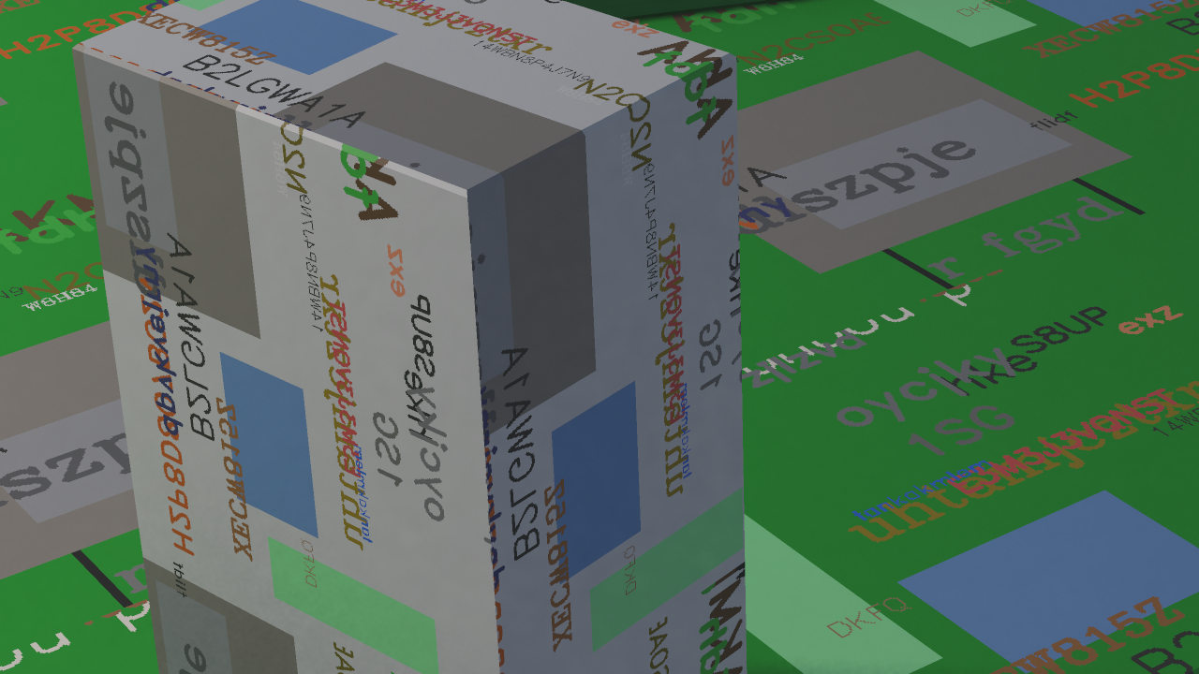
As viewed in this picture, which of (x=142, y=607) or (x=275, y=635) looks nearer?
(x=275, y=635)

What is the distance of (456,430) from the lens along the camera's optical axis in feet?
1.523

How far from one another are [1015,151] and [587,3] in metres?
0.153

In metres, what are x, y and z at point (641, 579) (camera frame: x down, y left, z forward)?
(0.042, -0.007, 0.506)

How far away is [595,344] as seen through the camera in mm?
475

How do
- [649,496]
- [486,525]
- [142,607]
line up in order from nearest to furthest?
[486,525]
[649,496]
[142,607]

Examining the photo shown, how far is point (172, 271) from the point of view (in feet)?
1.642

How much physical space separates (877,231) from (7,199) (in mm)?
240

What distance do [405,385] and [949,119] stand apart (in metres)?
0.388

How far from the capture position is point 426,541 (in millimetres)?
482

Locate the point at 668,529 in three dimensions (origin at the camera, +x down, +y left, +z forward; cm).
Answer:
(3.4, -1.2, 50.8)

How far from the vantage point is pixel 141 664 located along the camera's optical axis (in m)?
0.612

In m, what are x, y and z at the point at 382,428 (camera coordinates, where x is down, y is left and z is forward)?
(0.015, 0.036, 0.478)

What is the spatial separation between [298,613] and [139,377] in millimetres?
51

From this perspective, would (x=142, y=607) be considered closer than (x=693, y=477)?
No

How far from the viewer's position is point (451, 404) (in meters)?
0.462

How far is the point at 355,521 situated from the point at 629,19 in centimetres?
42.6

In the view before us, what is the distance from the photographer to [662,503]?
50.4 centimetres

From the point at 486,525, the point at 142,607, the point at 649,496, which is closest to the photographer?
the point at 486,525

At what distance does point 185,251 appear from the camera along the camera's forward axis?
496 mm

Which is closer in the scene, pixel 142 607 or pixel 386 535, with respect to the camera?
pixel 386 535

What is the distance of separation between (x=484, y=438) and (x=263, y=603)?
8.2 centimetres

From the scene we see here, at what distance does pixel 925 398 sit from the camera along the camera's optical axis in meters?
0.694
